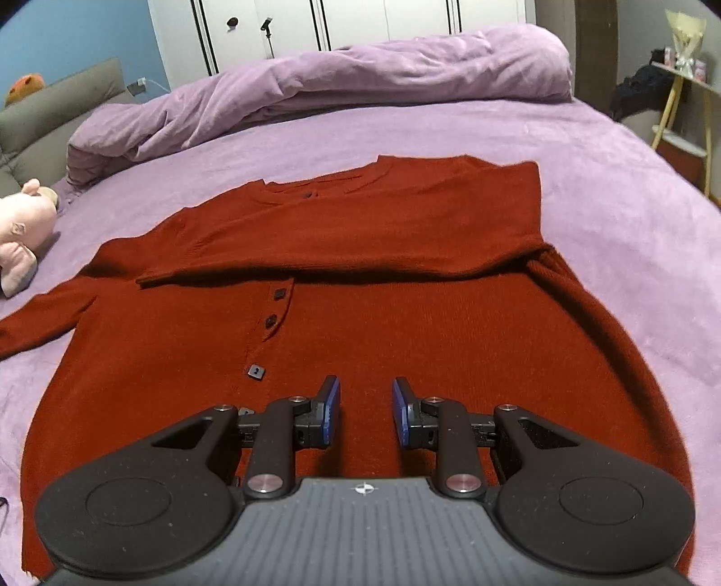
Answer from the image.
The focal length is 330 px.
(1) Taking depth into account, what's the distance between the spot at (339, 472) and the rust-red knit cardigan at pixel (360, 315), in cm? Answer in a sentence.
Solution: The Euclidean distance from the spot at (339, 472) to the rust-red knit cardigan at pixel (360, 315) measures 10.9 centimetres.
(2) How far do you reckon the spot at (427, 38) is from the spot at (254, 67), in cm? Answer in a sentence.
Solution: The real-world distance between the spot at (427, 38) and the spot at (254, 67) is approximately 46.5 centimetres.
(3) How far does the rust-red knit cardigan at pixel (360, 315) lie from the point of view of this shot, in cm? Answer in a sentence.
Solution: The estimated depth of the rust-red knit cardigan at pixel (360, 315) from the camera is 23.0 centimetres.
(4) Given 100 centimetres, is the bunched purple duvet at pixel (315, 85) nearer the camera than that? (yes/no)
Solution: yes
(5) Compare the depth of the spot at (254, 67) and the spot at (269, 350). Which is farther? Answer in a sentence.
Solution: Comparing the spot at (254, 67) with the spot at (269, 350), the object at greater depth is the spot at (254, 67).
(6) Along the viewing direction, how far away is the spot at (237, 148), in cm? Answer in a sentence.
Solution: Looking through the camera, the spot at (237, 148) is about 61.2 centimetres away.
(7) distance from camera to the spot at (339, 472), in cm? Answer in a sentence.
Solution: The spot at (339, 472) appears at a camera distance of 15.2 centimetres.
